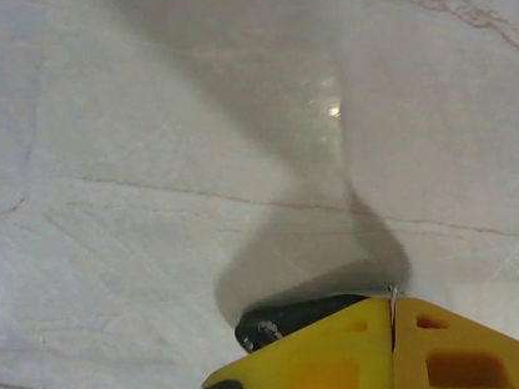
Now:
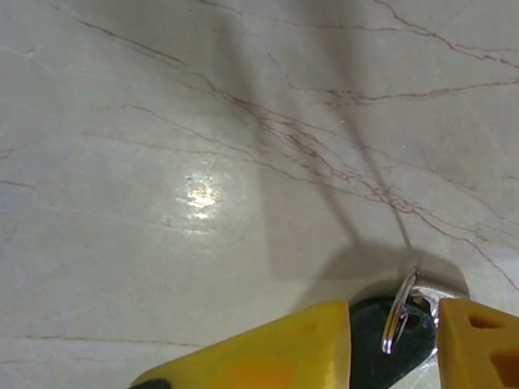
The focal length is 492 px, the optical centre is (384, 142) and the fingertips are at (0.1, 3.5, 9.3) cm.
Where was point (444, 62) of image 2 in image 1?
out of view
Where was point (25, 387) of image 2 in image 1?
[96, 230]
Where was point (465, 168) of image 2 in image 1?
out of view
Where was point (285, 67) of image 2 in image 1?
out of view
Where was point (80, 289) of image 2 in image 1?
[117, 127]
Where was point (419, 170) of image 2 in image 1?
out of view
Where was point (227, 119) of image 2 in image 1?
out of view
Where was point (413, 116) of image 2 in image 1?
out of view
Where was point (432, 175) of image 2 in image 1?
out of view
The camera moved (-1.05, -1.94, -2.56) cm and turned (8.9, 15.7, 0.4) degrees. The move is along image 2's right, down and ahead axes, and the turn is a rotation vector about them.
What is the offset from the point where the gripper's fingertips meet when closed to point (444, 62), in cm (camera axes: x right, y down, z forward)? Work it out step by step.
Match in image 1: out of view, so can't triangulate
Depth ≈ 8.7 cm
Right of the camera = (x - centre x) × depth / focal length = (444 - 384) × 8.7 / 492 = 1.1 cm
Down from the camera = (y - centre y) × depth / focal length = (62 - 142) × 8.7 / 492 = -1.4 cm
From the fingertips = (right, down, depth) - fingertips = (1.1, -1.4, 8.7) - (0.1, 3.5, 9.3) = (1.0, -4.9, -0.6) cm
Is that point where the fingertips would close? no
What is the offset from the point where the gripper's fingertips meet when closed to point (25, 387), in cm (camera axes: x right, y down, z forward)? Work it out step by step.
Match in image 1: (96, 230)
Lens distortion: small
With the camera's turn undone = (96, 230) rotated by (-8.9, -15.7, -0.4) degrees = (-148, 349)
Parallax in x = -148 - 25 = -173 px
Pixels from centre = -148 - 384 = -532 px
Depth = (focal length × move right - pixels from centre × move ahead) / parallax = (492 × (-1.05) - (-532) × (-2.56)) / (-173) = (-516.6 - 1361.92) / (-173) = -1878.52 / (-173) = 10.9 cm
Right of the camera ≈ -8.1 cm
Down from the camera ≈ 5.5 cm
From the fingertips = (right, down, depth) - fingertips = (-8.1, 5.5, 10.9) - (0.1, 3.5, 9.3) = (-8.2, 2.0, 1.6) cm
Is that point where the fingertips would close? no
